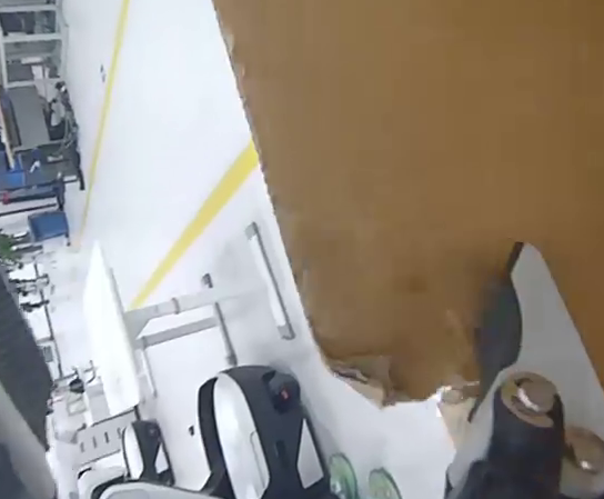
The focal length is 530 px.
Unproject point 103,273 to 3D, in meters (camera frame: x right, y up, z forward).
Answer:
(-0.697, -0.087, 1.820)

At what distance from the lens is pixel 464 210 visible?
0.14 meters

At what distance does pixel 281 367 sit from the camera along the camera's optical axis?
224.8cm

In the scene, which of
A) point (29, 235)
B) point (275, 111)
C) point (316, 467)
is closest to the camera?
point (275, 111)

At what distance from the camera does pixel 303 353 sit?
6.740ft

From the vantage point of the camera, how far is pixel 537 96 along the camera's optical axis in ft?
0.47

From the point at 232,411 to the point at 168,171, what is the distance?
4.810 feet

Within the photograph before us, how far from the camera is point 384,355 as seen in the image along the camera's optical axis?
130mm

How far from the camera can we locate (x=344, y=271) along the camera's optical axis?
0.13 metres

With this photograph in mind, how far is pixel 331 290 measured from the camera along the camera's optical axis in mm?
128

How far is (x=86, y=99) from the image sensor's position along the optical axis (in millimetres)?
4278

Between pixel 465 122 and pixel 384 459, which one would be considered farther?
pixel 384 459

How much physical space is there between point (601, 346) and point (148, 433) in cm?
430.5

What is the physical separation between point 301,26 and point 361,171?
40 mm

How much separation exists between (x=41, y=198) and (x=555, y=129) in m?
6.42

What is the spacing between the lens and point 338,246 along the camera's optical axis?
0.13m

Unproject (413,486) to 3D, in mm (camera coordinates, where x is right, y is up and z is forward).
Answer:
(333, -707, 1642)

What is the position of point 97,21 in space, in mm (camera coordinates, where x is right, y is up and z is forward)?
(-1405, 1570, 3463)

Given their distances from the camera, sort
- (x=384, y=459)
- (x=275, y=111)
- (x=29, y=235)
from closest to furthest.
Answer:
(x=275, y=111) < (x=384, y=459) < (x=29, y=235)

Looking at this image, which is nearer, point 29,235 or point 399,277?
point 399,277

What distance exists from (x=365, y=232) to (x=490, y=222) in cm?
3.2

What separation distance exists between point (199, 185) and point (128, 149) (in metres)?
1.23

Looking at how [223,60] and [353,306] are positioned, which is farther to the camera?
[223,60]
